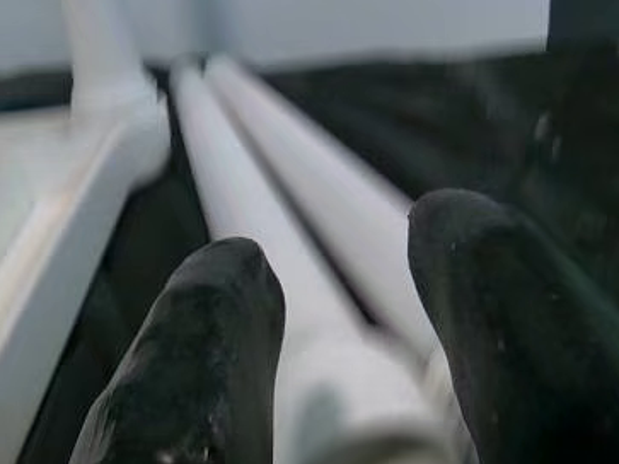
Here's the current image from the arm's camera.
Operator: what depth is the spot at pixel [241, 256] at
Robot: Close to 9.2cm.
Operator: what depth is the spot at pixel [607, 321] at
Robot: Close to 6.8cm.
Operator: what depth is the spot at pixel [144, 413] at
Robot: Close to 6.2cm.
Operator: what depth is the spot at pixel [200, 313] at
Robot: Close to 7.3cm.
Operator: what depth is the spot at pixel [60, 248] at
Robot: Close to 21.5cm.
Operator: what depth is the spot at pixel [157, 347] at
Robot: Close to 6.9cm.
